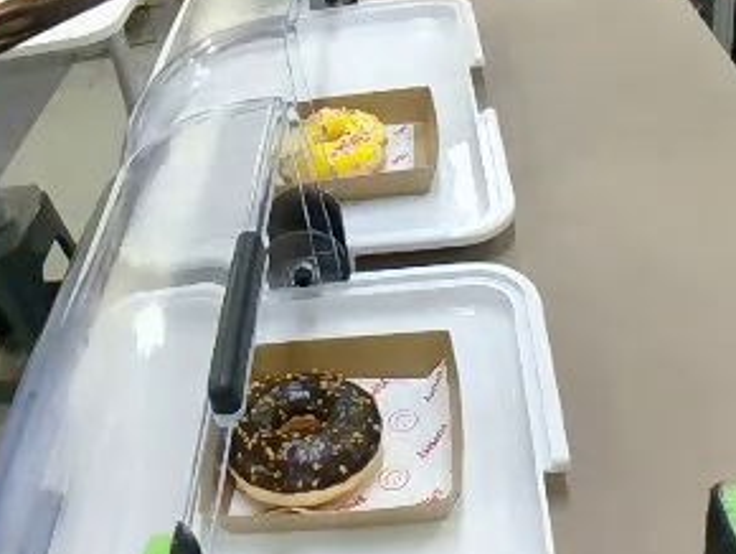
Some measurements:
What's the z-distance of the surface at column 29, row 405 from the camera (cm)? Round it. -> 54 cm
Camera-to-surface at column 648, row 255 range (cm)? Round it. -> 65 cm
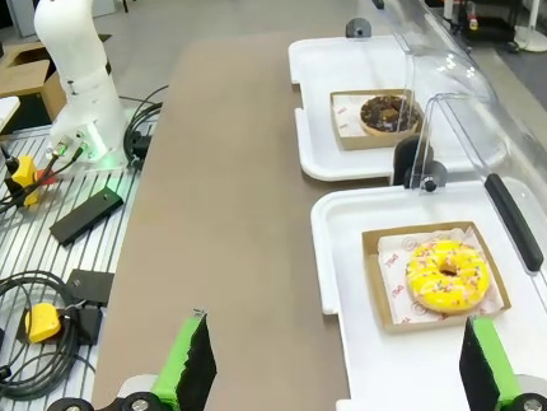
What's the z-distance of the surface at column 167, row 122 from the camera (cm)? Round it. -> 81 cm
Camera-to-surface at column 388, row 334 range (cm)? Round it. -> 46 cm
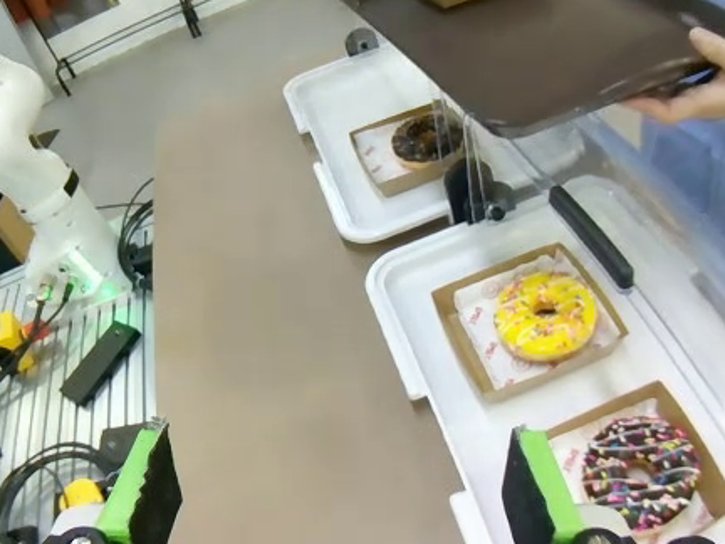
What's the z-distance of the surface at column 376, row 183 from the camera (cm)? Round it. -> 73 cm
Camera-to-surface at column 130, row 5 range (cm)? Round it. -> 381 cm
